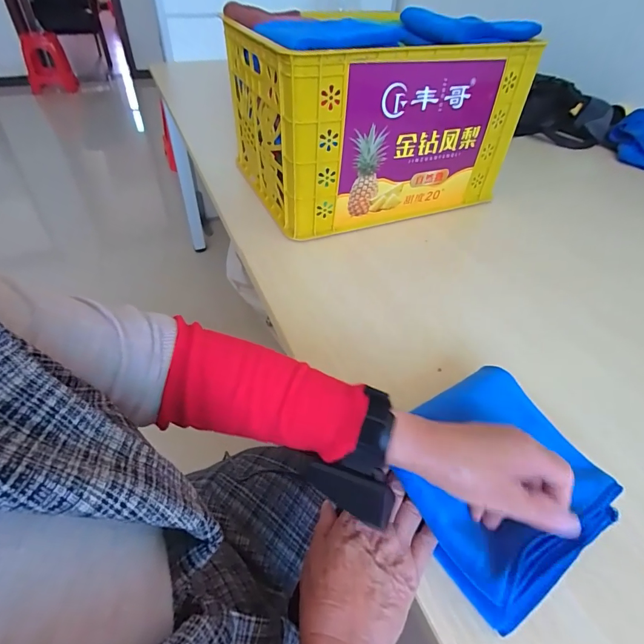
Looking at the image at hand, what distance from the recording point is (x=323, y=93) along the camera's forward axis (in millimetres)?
536

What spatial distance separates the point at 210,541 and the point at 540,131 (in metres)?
1.45

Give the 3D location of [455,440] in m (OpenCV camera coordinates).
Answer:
(0.099, 0.085, 0.301)

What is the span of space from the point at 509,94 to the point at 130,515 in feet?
2.74

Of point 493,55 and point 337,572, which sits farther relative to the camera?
point 493,55

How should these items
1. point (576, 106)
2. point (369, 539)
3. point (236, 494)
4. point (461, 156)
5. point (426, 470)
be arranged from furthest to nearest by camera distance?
point (576, 106) > point (461, 156) > point (236, 494) > point (369, 539) > point (426, 470)

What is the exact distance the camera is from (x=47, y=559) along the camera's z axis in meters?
0.17

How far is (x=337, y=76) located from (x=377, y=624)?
1.976 ft

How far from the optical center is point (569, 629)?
31.6 cm

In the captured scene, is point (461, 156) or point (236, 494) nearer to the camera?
point (236, 494)

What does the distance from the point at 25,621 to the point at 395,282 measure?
54.9 centimetres

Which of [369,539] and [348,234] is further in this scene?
[348,234]

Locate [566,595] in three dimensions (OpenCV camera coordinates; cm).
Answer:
(19.1, 21.0, 32.7)

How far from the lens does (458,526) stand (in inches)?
12.86

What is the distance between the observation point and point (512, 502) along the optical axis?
28.7 cm

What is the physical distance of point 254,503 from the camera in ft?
1.56

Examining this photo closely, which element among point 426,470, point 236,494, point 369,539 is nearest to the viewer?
point 426,470

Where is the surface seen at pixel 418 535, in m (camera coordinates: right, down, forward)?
(0.080, 0.171, 0.339)

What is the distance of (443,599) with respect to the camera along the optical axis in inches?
12.87

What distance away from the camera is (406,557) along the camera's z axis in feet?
1.06

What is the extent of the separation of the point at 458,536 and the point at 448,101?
63.3 cm

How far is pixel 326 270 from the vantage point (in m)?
0.64

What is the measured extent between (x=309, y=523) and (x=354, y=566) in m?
0.20
